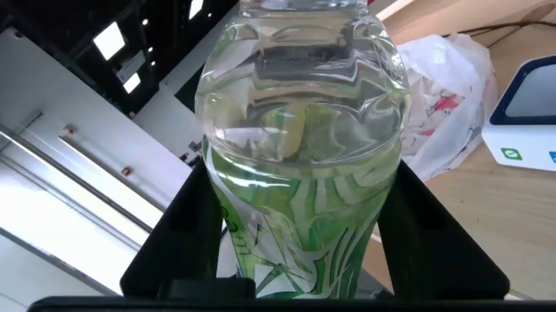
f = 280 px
* **3D distance between pixel x=127, y=219 and pixel x=549, y=251:** 11.6 feet.
* **pixel x=549, y=251 depth:** 0.9 feet.
* **pixel x=127, y=219 minus pixel x=515, y=283 depth:** 9.5 feet.
* **3D distance between pixel x=515, y=283 and pixel x=129, y=200:** 11.4 feet.
* **pixel x=91, y=176 depth (from camera):** 9.6 feet.
